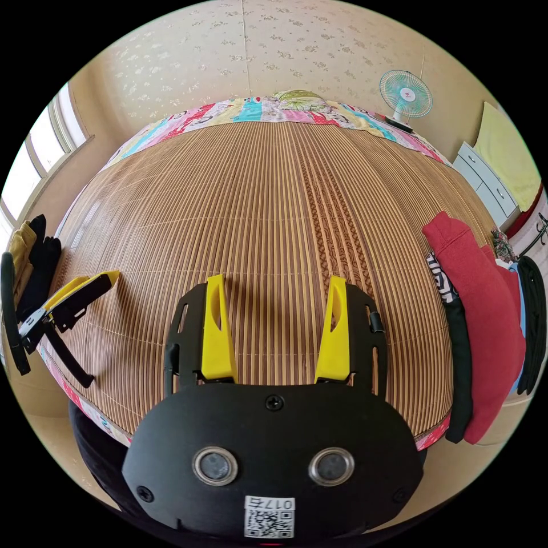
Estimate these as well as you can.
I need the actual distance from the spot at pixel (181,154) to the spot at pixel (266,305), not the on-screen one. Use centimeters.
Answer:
45.9 cm
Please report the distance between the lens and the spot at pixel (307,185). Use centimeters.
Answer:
22.9 cm
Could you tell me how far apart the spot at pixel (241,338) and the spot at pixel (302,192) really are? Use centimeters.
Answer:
21.7 cm
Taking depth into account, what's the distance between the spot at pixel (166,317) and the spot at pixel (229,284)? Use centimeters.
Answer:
8.1 cm
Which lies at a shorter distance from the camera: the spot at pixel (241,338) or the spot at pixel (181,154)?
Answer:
The spot at pixel (241,338)
